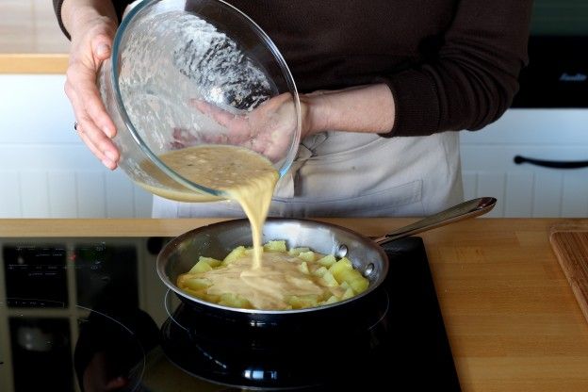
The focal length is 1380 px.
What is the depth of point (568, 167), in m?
2.161
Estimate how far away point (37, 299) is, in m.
1.379
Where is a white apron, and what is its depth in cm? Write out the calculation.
Position in the image: (353, 180)
Edge pixels: (153, 208), (458, 163)
Size in the image = √((458 − 153)² + (208 − 163)²) = 308 px
Physical size ≈ 38.3 cm
Depth = focal length × physical size ÷ size in the image = 1380 × 38.3 ÷ 308 = 171.6 cm
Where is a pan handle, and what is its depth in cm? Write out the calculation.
Position in the image: (442, 219)
Edge pixels: (376, 241), (496, 200)
Size in the image = √((496 − 376)² + (241 − 200)²) = 127 px
Physical size ≈ 13.1 cm
Depth = focal length × physical size ÷ size in the image = 1380 × 13.1 ÷ 127 = 142.3 cm
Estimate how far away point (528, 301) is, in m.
1.373
